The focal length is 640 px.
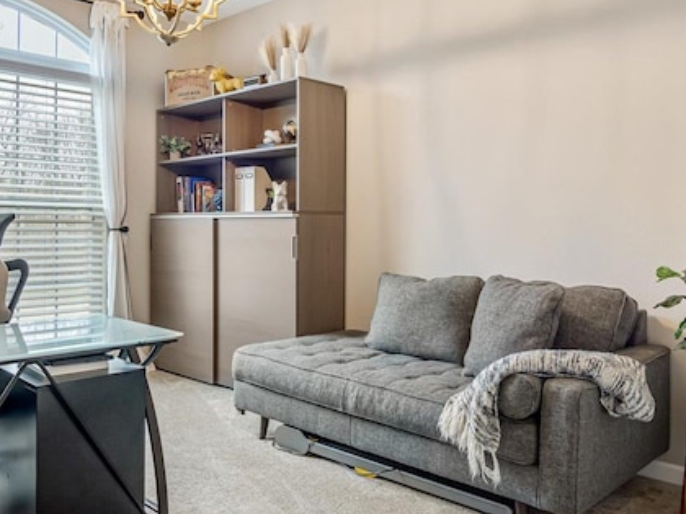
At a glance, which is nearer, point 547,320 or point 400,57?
point 547,320

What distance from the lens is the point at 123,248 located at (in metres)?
4.66

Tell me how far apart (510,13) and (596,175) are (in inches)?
39.5

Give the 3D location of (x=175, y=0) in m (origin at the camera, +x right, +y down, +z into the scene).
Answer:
(-0.60, -0.92, 2.24)

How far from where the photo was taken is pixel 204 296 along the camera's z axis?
4505 mm

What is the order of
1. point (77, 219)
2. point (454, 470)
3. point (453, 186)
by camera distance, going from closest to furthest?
point (454, 470), point (453, 186), point (77, 219)

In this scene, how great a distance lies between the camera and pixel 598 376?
233cm

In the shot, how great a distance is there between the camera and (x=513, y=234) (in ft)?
11.2

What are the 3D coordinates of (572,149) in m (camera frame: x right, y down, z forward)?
(1.14, -0.54, 3.17)

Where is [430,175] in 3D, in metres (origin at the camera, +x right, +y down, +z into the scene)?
(0.51, -0.48, 3.75)

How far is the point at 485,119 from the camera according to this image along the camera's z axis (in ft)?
11.5

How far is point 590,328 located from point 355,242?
1755mm

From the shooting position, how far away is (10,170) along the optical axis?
423 cm

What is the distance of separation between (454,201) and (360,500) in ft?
5.67

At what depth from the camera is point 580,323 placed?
2.81 metres

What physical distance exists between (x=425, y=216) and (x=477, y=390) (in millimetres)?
1590

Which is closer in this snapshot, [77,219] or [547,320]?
[547,320]

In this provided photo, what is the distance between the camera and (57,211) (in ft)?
14.7

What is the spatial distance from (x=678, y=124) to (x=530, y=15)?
960mm

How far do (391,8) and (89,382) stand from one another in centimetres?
290

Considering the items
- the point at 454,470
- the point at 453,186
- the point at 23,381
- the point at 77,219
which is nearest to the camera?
the point at 23,381

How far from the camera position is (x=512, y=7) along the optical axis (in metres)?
3.36

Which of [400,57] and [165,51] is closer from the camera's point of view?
[400,57]
